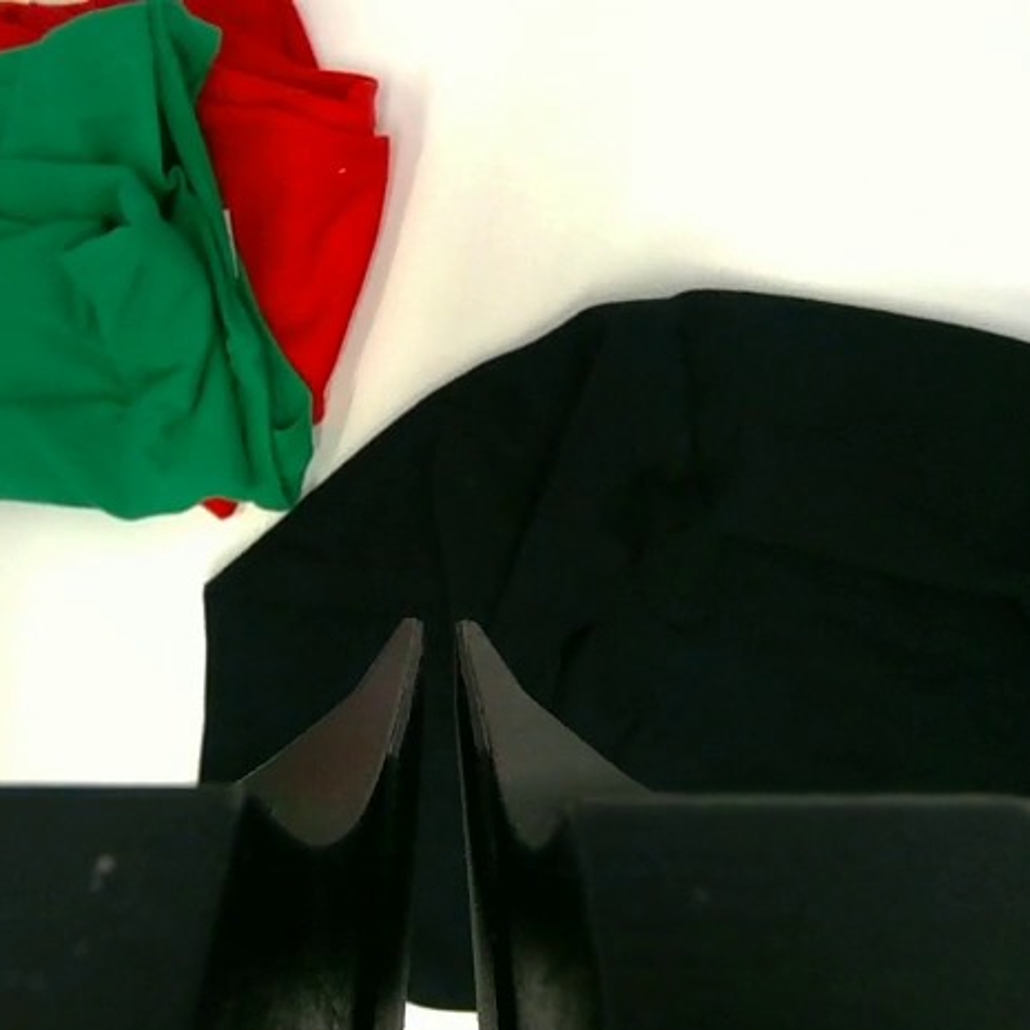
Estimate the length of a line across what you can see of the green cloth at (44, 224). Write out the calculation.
Physical size ~ 21.2 cm
Edge pixels: (2, 54), (118, 514)
Size in pixels = sqrt((118 - 2)**2 + (514 - 54)**2) = 474 px
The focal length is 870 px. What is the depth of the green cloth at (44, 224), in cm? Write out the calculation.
Distance = focal length * physical size / size in pixels = 870 * 21.2 / 474 = 38.9 cm
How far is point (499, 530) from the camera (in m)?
0.418
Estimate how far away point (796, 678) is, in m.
0.407
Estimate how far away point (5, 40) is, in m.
0.396
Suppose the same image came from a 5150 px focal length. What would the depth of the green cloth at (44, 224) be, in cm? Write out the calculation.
Distance = focal length * physical size / size in pixels = 5150 * 21.2 / 474 = 230.3 cm
